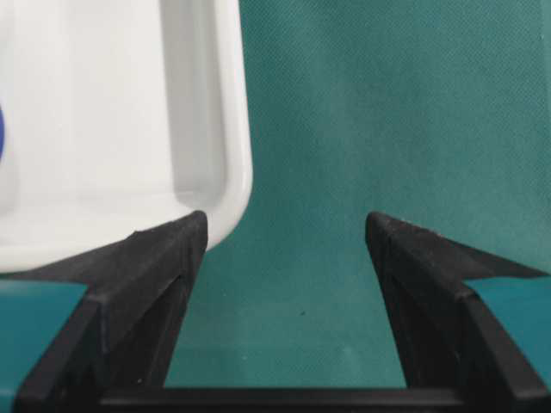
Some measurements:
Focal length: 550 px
Depth estimate for the spot at [172, 382], please. Answer: 244 millimeters
Please give distance of the spot at [486, 277] from the spot at [172, 382]. Answer: 178 millimeters
What's the range from the camera to the spot at [168, 239]? Answer: 134 millimeters
What's the camera's distance to the spot at [52, 90]? Answer: 252 millimeters
Along the viewing direction, how far away is the spot at [512, 29]? Answer: 234 millimeters
